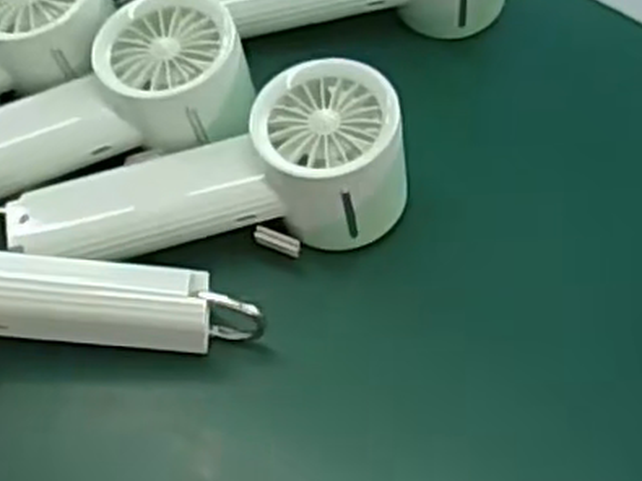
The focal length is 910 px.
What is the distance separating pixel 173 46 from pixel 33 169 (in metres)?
0.083

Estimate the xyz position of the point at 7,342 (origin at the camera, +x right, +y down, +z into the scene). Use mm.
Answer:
(-129, 42, 387)

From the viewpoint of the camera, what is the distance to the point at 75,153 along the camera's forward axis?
417 mm

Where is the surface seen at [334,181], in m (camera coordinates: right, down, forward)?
(0.006, -0.025, 0.377)

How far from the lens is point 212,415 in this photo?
0.393 meters

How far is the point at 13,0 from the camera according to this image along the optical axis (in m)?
0.424

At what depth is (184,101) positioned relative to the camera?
39.6 cm

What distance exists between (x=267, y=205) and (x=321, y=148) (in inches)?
1.46

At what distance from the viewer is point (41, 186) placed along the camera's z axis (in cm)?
41.5

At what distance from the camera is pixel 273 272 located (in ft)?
1.363

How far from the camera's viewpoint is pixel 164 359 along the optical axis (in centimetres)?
39.5

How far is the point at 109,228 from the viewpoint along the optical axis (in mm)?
401

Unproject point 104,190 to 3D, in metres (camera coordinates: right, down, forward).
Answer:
(-0.095, -0.022, 0.410)

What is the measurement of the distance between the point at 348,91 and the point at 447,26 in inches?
4.31

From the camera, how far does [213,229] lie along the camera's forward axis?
40.0 centimetres

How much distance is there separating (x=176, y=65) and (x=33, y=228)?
93mm
